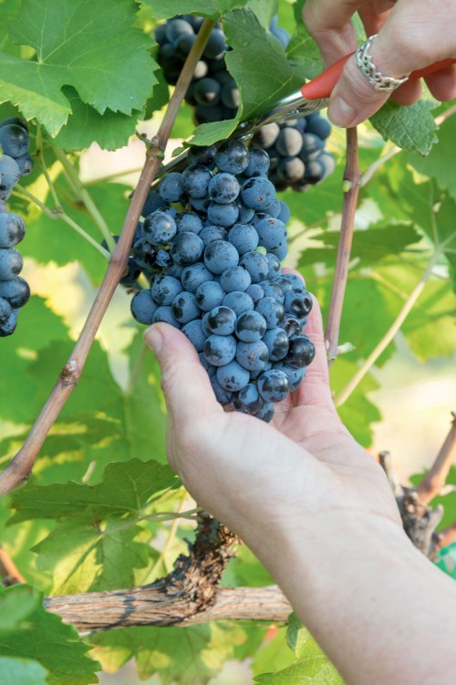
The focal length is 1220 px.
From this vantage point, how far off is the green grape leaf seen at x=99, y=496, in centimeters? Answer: 64.4
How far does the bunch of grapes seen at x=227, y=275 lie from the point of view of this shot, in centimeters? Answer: 54.3
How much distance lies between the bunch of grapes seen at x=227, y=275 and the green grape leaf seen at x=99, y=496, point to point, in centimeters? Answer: 16.4
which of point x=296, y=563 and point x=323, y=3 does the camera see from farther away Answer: point x=323, y=3
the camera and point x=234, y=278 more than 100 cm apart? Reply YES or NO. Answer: NO
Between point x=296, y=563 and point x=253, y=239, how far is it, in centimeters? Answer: 14.6
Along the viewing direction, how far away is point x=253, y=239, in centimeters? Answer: 55.6
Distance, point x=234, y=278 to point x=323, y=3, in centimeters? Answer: 16.6
